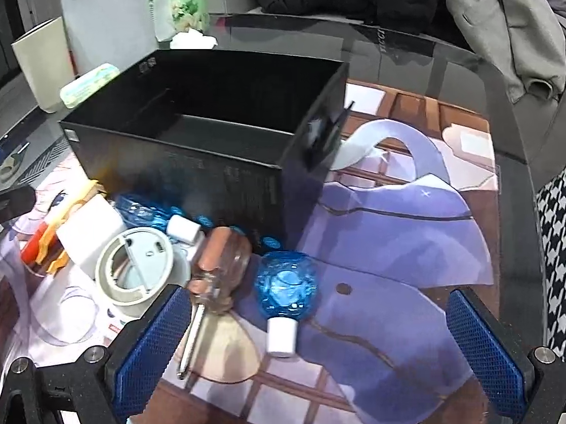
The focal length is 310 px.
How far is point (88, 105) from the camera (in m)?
0.177
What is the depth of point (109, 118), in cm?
20.0
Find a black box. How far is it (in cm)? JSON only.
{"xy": [232, 138], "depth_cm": 25.3}
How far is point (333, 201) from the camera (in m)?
0.211
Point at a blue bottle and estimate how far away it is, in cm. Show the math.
Pixel: (285, 278)
Endpoints: (260, 306), (314, 300)
Size in pixels = sqrt((314 - 260)^2 + (306 - 300)^2) = 54 px
True size: about 2.8 cm
Distance = focal length * true size / size in pixels = 310 * 2.8 / 54 = 16.1 cm
